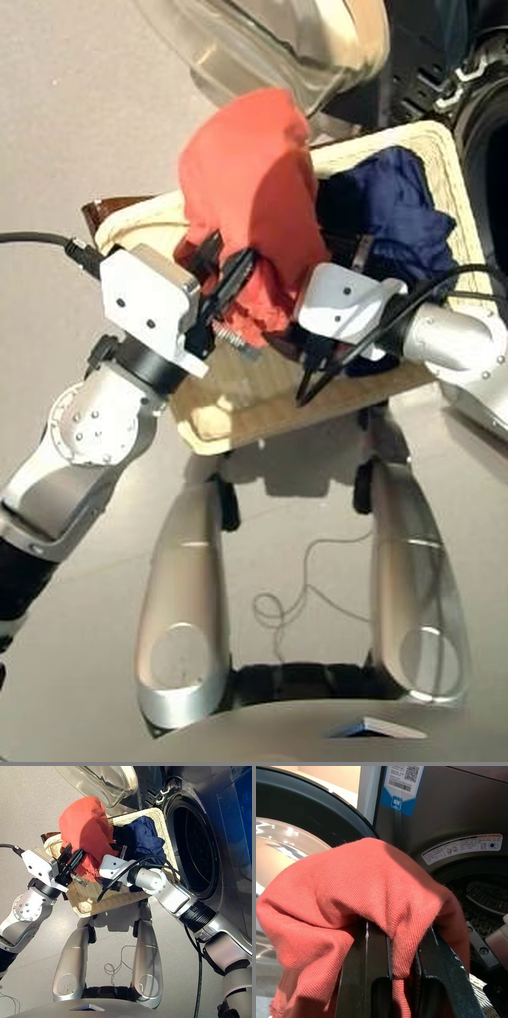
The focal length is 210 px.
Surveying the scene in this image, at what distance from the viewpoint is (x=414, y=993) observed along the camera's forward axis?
3.08 inches

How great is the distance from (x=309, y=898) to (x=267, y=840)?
22.6cm

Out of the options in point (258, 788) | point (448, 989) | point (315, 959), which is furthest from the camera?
point (258, 788)

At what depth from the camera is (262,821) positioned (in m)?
0.27

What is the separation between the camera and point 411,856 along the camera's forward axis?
0.38 m

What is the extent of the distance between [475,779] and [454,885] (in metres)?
0.17

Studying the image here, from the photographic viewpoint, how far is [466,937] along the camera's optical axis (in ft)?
0.35

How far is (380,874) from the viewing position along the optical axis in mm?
95

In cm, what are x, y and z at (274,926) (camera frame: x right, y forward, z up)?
(-5.0, 9.3, -1.6)

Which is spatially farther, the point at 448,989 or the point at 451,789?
the point at 451,789

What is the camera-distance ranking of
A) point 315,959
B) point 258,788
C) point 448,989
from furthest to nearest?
point 258,788 → point 315,959 → point 448,989

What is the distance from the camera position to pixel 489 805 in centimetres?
27.1

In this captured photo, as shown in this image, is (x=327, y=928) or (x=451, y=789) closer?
(x=327, y=928)

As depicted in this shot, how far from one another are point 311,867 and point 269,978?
720mm

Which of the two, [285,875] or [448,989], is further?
[285,875]

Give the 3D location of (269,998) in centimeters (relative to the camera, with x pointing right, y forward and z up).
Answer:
(-35.2, 61.4, -33.3)

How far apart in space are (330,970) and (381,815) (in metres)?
0.32

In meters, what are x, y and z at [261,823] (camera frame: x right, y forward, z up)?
(-0.162, 0.268, 0.093)

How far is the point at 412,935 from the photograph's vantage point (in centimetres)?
8.1

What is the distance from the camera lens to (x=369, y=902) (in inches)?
3.43

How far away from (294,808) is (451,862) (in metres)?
0.25

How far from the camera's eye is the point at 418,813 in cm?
32.4

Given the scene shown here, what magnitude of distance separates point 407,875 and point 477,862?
0.883 feet
